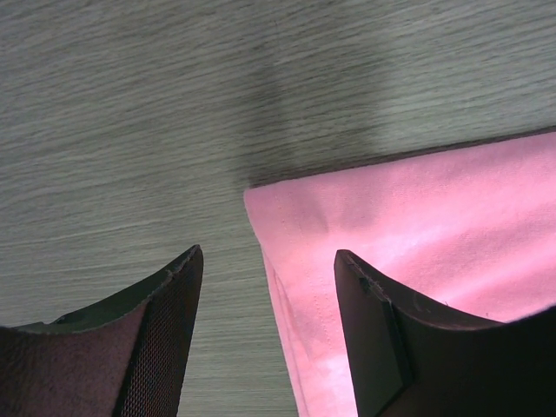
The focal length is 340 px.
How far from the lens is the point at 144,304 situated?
0.085 metres

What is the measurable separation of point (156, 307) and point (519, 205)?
160 millimetres

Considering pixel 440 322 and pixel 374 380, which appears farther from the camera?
pixel 374 380

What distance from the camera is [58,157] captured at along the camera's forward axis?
184mm

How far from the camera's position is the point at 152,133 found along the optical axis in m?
0.170

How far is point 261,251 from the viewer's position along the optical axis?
0.636 ft

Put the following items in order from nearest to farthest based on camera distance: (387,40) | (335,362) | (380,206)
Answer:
(387,40)
(380,206)
(335,362)

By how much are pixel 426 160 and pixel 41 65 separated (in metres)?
0.188

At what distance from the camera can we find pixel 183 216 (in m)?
0.190

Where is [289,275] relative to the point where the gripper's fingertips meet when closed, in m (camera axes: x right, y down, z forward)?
(0.009, 0.018, 0.041)

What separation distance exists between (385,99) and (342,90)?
0.062 feet

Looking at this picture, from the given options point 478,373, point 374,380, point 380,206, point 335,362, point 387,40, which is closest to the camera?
point 478,373

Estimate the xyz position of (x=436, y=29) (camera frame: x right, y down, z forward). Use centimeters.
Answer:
(6.2, -7.1, 13.3)

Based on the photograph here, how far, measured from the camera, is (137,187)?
18.6 centimetres

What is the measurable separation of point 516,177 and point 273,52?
4.79 inches

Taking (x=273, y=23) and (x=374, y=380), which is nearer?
(x=374, y=380)

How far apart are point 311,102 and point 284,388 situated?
0.658 ft

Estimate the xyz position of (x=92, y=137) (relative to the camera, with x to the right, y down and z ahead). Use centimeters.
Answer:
(-9.7, -3.8, 17.6)

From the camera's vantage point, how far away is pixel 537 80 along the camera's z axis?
13.6 centimetres

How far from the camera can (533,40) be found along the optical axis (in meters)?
0.130

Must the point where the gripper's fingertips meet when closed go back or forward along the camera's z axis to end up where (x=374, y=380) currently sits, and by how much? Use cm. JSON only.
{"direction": "back", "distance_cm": 5.6}

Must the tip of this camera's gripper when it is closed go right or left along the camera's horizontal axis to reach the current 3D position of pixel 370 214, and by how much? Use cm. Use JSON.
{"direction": "right", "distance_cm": 4.8}

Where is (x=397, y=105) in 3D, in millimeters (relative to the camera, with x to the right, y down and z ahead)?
(52, -46, 148)

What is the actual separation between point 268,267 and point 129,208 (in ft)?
0.281

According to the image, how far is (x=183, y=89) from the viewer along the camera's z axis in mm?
158

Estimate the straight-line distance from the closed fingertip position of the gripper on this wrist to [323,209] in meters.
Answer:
0.037

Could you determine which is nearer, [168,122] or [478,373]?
[478,373]
